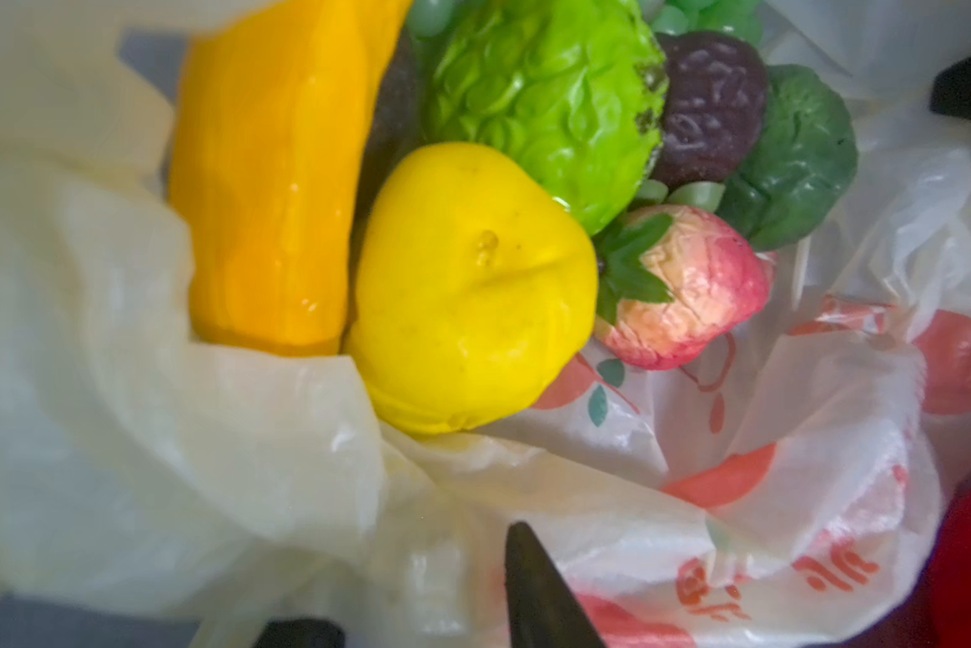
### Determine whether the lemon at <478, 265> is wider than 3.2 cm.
Yep

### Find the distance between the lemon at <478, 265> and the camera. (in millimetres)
93 mm

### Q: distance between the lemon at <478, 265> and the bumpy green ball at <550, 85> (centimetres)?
4.8 cm

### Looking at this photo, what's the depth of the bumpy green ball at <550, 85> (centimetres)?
10.4 cm

